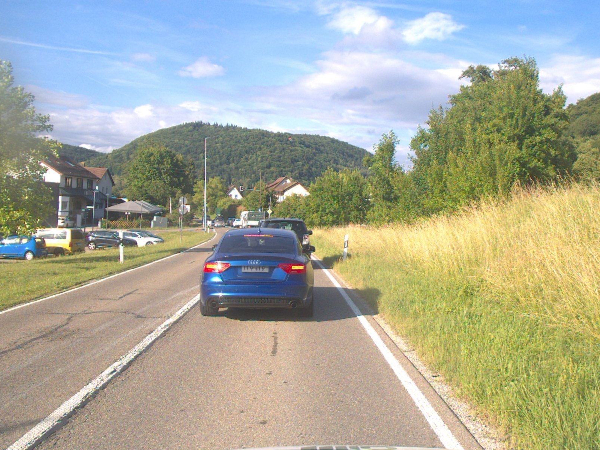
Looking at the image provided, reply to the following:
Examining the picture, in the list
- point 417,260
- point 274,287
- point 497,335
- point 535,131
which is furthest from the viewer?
point 535,131

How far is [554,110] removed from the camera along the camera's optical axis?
33.1 meters

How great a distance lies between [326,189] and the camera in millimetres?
61465

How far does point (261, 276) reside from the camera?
29.2 ft

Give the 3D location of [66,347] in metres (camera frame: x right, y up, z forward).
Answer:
(-2.78, -1.39, 7.30)

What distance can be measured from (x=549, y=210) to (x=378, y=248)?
9001mm

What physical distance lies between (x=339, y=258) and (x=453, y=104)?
1730 centimetres

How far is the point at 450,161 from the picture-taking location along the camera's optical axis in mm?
26124

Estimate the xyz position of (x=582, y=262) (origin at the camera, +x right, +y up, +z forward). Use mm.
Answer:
(3708, -466, 7846)

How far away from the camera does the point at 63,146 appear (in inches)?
978

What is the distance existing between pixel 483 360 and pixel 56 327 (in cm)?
588

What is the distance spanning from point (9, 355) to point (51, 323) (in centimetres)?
211

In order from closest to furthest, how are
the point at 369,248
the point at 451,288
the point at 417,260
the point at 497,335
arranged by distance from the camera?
the point at 497,335 → the point at 451,288 → the point at 417,260 → the point at 369,248

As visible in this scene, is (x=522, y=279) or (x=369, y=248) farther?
(x=369, y=248)

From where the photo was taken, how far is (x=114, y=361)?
21.6 feet

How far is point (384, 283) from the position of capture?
43.7 ft

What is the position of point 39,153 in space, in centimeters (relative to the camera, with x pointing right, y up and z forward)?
(-1044, 274, 2463)

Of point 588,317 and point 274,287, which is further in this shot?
point 274,287

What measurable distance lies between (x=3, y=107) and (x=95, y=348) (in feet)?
68.4

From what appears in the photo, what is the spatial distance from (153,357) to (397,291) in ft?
19.6

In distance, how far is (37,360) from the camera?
262 inches

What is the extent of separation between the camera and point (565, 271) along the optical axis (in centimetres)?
772

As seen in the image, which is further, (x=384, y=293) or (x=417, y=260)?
(x=417, y=260)
